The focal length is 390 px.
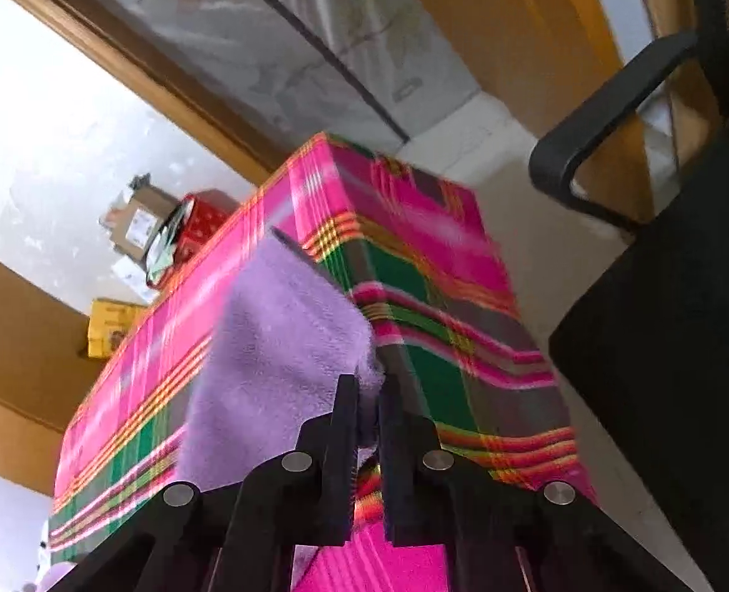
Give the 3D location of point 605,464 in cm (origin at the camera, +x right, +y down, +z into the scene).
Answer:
(47.6, 34.2, 60.7)

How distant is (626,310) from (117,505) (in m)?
0.561

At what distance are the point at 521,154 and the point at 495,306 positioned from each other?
1026 mm

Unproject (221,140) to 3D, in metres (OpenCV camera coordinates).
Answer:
(-0.438, -0.471, 1.050)

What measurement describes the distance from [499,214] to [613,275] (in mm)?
732

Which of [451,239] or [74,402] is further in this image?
[74,402]

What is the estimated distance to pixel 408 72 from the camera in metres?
1.304

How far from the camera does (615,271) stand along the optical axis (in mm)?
381

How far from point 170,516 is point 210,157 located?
1.203m

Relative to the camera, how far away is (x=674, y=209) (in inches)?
13.62

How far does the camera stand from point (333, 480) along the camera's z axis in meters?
0.076

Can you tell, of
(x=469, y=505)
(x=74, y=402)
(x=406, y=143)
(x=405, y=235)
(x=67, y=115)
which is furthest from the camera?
(x=406, y=143)

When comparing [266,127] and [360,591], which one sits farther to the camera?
[266,127]

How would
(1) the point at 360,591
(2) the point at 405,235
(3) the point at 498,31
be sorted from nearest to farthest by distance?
(1) the point at 360,591
(2) the point at 405,235
(3) the point at 498,31

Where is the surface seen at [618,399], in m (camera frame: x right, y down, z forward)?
(0.266, 0.111, 0.332)

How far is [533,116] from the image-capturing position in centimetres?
90.6

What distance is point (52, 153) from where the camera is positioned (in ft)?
2.883

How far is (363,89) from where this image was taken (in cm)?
131.2

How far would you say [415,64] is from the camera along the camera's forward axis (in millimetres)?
1287

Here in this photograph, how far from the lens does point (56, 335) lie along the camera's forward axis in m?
1.162

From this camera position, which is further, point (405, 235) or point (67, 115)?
point (67, 115)

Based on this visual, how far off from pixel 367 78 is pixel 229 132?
0.567 m

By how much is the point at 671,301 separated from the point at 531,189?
799 millimetres
